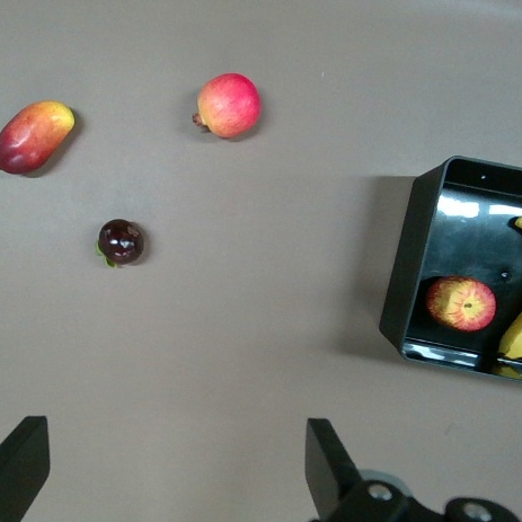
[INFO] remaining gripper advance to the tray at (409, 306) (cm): 35.1
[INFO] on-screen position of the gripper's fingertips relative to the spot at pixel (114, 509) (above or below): above
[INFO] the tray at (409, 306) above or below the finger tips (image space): above
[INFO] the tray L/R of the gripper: right
